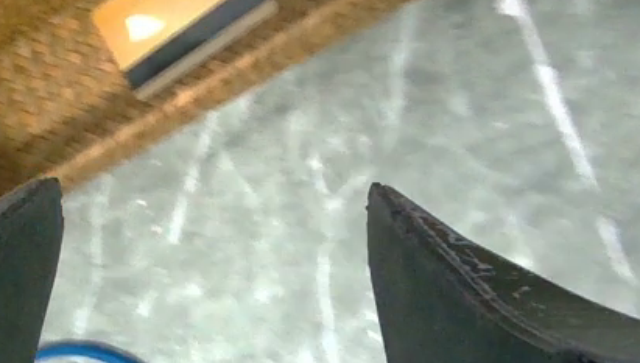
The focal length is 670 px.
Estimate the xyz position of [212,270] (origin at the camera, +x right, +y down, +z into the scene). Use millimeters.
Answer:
(-55, 44, 342)

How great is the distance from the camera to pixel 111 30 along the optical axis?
0.330 m

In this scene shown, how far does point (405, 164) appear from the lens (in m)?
0.313

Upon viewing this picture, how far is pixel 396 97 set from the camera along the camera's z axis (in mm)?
309

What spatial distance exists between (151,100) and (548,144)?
18.6 centimetres

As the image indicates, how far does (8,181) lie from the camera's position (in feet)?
1.168

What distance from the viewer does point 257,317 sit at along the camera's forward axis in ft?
1.116

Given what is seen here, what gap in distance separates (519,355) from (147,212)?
0.957 feet

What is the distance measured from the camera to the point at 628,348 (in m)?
0.069

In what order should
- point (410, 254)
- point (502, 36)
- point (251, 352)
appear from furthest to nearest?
point (251, 352), point (502, 36), point (410, 254)

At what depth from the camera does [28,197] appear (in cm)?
12.5

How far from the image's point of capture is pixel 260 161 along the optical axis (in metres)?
0.328

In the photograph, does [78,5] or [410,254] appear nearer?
[410,254]

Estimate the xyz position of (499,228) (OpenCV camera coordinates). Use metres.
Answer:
(0.077, 0.020, 0.309)

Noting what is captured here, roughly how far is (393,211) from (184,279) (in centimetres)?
23.7

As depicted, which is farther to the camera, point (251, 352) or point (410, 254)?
point (251, 352)

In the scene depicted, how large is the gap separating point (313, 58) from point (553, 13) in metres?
0.104

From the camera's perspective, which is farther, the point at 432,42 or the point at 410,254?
the point at 432,42

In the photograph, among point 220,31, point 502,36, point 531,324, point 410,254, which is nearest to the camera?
point 531,324

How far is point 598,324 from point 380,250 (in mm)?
60

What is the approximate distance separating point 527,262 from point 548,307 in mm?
232

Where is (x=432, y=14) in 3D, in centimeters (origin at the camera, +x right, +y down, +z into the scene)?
(4.9, -7.4, 30.0)

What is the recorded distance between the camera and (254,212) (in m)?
0.332
